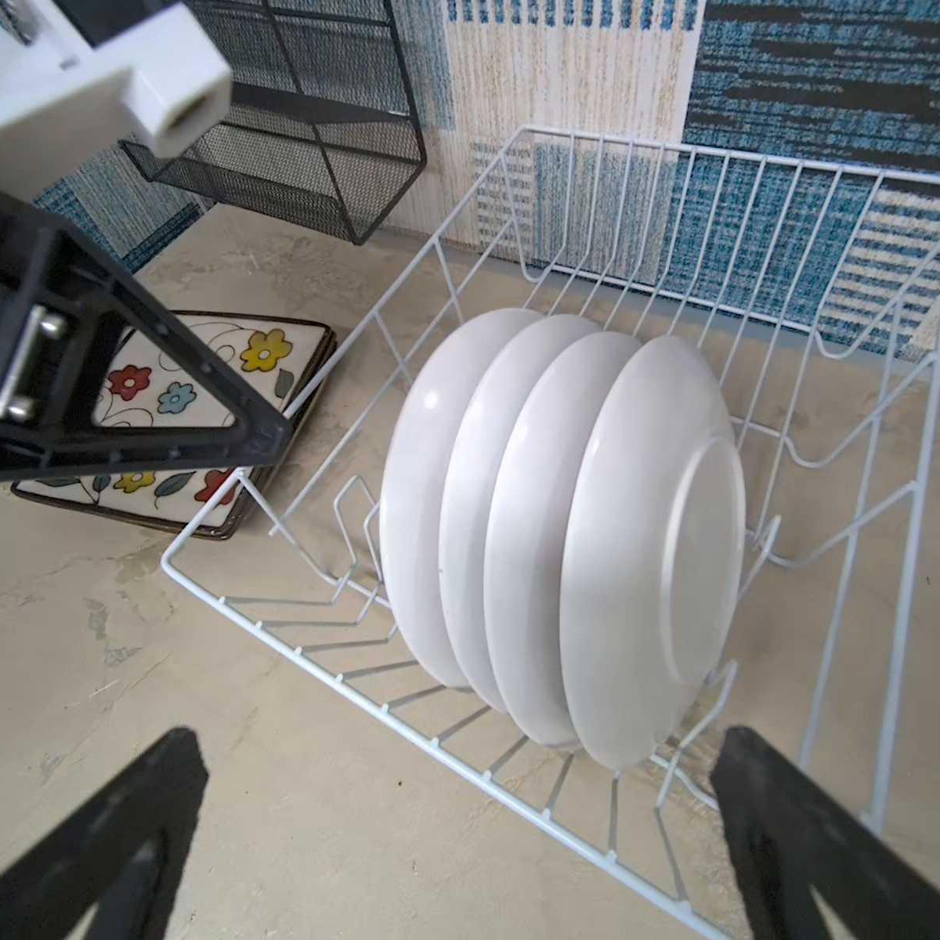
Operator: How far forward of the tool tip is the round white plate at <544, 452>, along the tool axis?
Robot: About 5.2 in
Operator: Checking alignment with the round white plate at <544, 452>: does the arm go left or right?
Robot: Right
